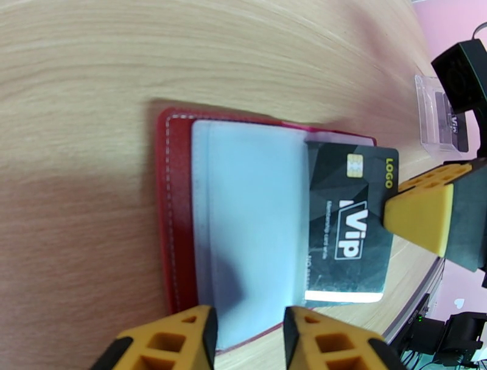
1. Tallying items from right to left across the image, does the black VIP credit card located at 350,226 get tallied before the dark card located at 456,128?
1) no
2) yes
1) no
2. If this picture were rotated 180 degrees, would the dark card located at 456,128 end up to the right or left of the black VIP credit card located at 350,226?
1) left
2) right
1) left
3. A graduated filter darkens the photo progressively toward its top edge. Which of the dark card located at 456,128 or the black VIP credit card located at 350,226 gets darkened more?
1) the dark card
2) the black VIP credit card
1) the dark card
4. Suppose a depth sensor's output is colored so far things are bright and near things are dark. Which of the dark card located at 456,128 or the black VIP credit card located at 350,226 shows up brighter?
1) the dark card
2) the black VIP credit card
1) the dark card
